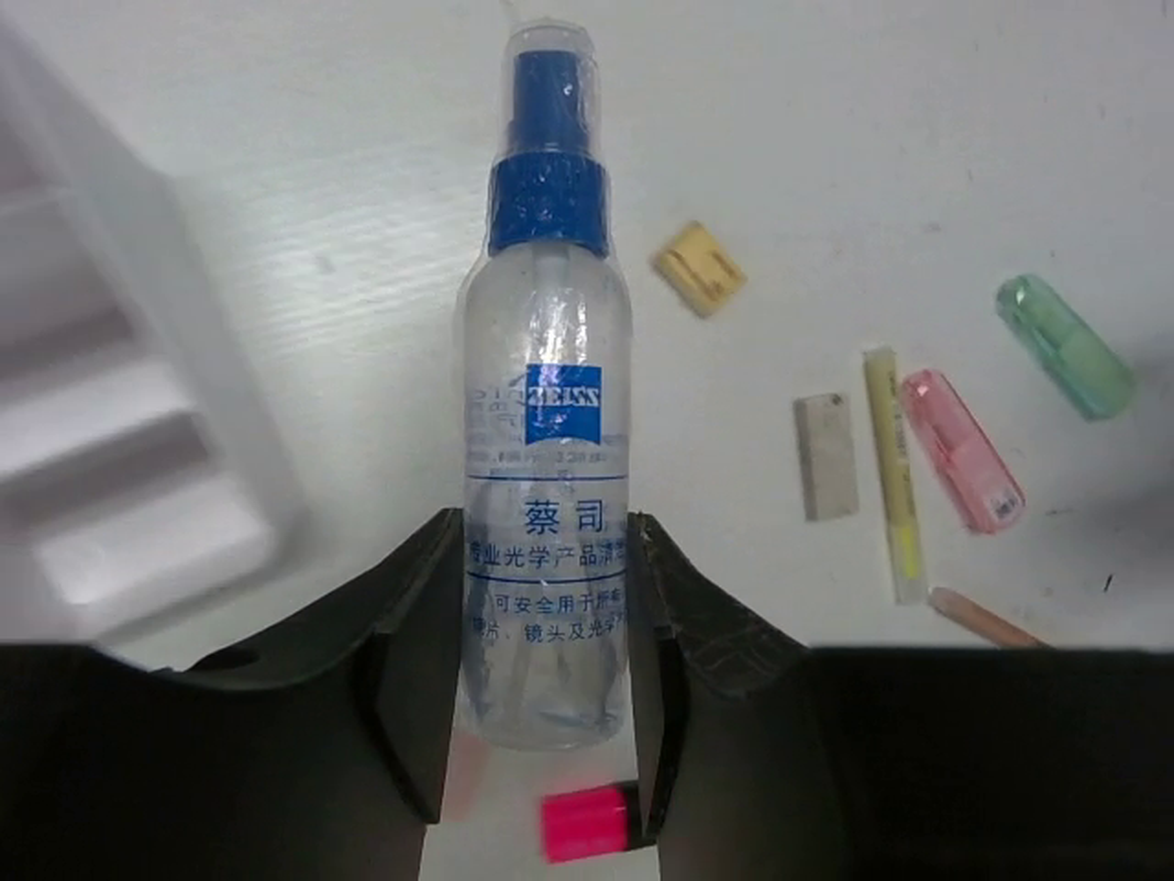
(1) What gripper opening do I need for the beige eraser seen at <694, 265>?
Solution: About 33 mm
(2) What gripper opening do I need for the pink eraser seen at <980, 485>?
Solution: About 28 mm
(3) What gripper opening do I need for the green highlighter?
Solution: About 27 mm
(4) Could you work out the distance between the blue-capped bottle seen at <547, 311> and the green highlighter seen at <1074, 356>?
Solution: About 326 mm
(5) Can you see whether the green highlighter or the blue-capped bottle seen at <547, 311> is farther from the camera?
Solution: The green highlighter
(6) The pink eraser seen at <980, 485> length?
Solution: About 86 mm
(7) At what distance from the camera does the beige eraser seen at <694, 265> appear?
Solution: About 294 mm
